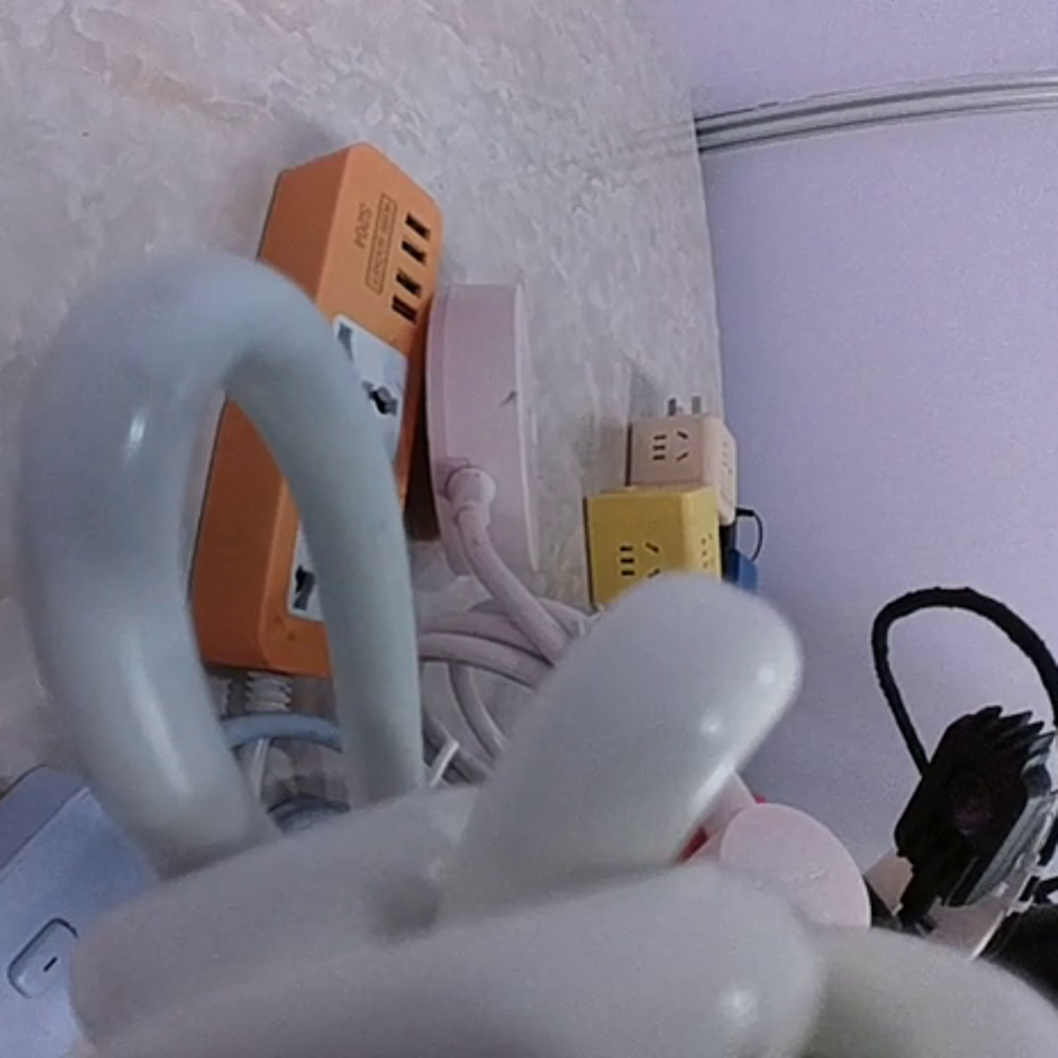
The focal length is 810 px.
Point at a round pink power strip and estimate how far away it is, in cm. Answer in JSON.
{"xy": [478, 381], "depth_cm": 24.0}
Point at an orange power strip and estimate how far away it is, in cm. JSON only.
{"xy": [353, 228], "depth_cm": 22.4}
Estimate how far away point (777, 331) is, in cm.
74.7
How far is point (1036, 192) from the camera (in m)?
0.593
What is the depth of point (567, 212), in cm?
42.8
